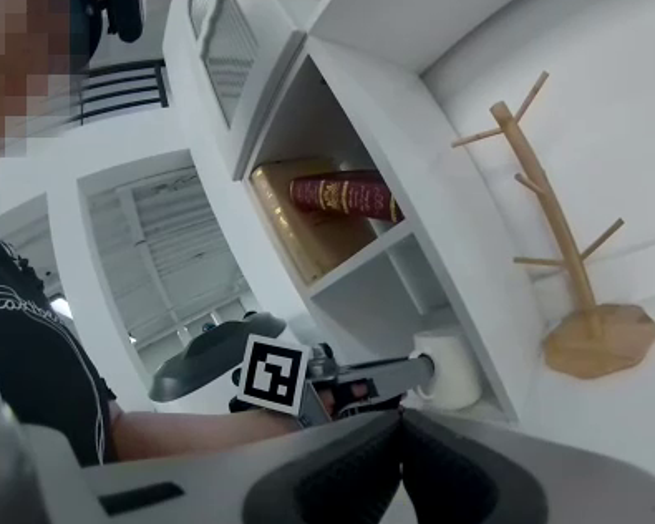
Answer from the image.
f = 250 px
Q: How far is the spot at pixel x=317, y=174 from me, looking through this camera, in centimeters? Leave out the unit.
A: 41.2
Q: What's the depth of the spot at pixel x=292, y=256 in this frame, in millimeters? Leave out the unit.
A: 439
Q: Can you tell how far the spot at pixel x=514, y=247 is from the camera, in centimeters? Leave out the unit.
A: 31.4
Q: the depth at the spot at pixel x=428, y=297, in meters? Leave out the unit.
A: 0.529
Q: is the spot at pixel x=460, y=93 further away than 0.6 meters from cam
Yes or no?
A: No
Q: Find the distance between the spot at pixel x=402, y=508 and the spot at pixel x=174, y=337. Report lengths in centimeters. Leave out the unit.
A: 525.7
